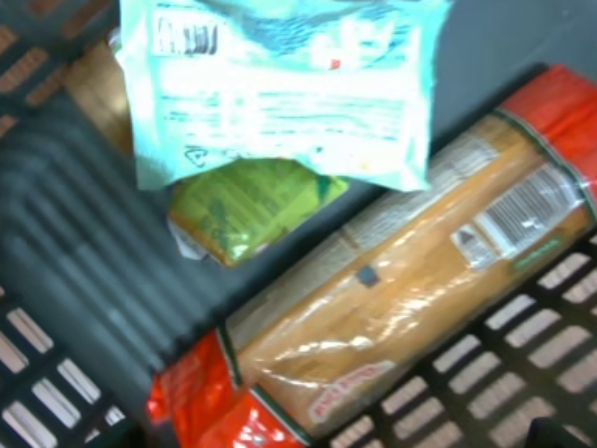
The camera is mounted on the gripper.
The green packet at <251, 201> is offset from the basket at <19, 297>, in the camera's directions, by 12.7 cm to the right, 4.5 cm up and 3.9 cm back.
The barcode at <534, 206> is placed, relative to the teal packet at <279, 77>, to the right in this shot.
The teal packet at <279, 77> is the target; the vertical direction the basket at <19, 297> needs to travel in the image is up.
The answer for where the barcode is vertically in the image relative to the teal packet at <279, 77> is down.
